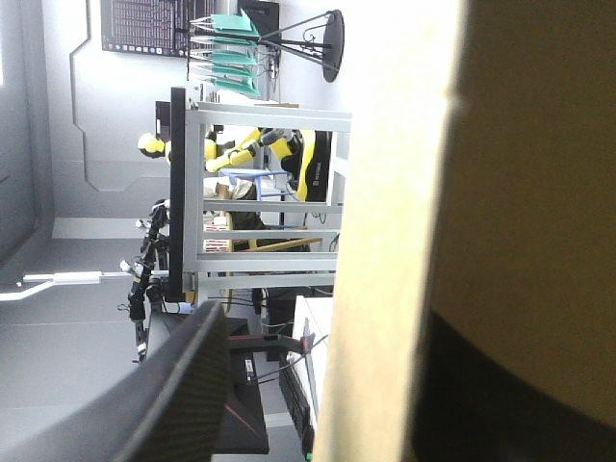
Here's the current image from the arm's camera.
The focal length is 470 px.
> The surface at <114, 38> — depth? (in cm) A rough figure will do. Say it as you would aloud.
four hundred eighty-five centimetres
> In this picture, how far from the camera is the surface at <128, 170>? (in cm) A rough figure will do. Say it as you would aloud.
five hundred twenty-four centimetres
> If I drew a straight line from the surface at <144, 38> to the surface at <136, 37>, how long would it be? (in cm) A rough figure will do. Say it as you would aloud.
nine centimetres
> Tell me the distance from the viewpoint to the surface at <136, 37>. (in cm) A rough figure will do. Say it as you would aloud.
four hundred eighty-seven centimetres
